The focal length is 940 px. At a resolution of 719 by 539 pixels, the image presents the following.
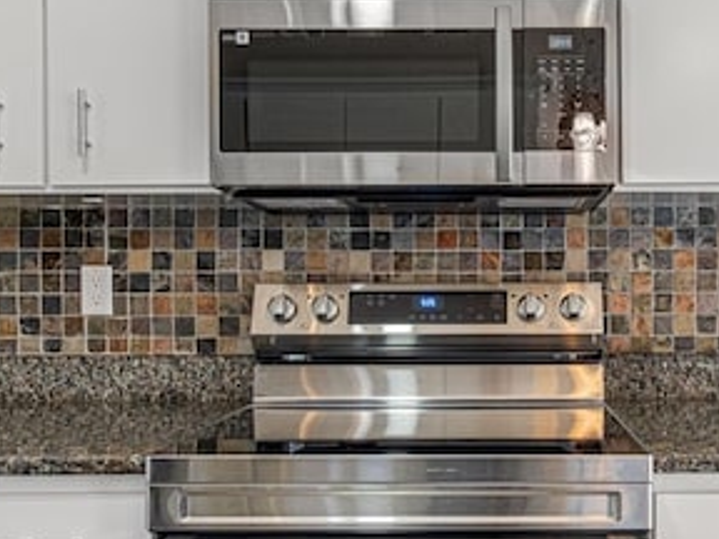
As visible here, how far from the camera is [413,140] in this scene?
1.78m

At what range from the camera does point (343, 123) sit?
180 centimetres

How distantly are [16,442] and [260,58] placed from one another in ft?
2.70

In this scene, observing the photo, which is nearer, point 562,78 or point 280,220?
point 562,78

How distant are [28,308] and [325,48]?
1.00 m

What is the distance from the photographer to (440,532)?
1499 mm

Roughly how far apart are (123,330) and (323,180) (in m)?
0.74

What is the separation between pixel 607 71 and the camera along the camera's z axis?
172cm

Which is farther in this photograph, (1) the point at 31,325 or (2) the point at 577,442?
(1) the point at 31,325

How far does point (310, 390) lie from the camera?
6.51 ft

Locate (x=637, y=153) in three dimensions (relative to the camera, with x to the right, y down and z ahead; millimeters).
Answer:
(548, -229, 1799)

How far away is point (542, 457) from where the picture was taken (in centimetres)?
148

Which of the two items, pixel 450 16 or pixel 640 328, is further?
pixel 640 328

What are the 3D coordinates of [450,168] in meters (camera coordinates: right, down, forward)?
(0.17, -0.19, 1.77)

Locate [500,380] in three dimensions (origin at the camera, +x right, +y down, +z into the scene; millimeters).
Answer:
(294, 231, 1931)

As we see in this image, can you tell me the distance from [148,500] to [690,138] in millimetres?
1190

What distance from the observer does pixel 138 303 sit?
2.27 meters

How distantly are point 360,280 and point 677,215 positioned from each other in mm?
751

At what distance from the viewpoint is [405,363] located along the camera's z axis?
198cm

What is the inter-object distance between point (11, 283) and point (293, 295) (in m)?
0.72

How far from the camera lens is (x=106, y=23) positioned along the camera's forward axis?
1.94m
